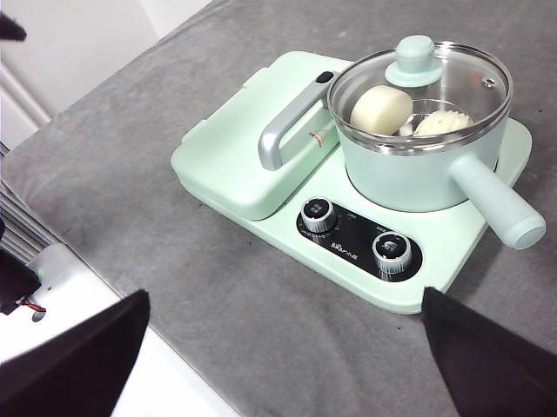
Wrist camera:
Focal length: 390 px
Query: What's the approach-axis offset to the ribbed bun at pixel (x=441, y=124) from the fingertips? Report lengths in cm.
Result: Around 25.8 centimetres.
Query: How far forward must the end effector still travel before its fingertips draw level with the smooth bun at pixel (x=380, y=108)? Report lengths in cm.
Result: Around 29.9 centimetres.
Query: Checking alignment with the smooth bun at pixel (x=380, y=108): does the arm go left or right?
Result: Right.
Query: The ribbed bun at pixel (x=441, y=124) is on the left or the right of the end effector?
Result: Right.
